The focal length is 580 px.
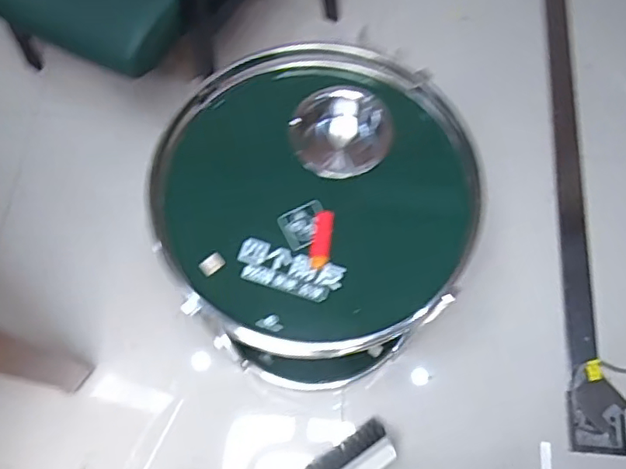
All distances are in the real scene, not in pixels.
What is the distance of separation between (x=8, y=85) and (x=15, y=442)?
0.893 metres

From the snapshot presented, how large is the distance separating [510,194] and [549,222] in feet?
0.381

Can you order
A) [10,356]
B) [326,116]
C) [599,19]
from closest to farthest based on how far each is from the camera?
[326,116]
[10,356]
[599,19]

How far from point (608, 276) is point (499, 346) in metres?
0.310

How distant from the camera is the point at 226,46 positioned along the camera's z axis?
1.534 m

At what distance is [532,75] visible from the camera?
157.4 centimetres

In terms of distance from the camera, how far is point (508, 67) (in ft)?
5.209

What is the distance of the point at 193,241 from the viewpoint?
776 mm

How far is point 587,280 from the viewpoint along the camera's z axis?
4.489ft

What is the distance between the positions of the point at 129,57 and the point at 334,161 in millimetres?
372

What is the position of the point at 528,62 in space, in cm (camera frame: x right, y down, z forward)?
(59.4, -47.4, 158.7)

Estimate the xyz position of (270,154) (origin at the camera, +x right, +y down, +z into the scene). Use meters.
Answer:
(-0.061, -0.116, 0.838)

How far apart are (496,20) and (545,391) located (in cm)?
98.6

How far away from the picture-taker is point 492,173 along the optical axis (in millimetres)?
1477

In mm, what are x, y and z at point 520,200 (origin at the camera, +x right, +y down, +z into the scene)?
(520, -85, 1439)

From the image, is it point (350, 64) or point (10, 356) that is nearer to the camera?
point (350, 64)

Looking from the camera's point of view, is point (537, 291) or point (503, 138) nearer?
point (537, 291)

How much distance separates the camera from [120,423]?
5.459 ft

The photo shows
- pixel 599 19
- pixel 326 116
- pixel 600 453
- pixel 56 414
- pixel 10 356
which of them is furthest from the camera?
pixel 599 19

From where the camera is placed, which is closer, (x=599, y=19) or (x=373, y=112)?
(x=373, y=112)

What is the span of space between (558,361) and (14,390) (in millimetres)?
1254

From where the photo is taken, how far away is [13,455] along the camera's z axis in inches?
53.93

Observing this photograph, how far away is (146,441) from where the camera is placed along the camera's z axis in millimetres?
1772
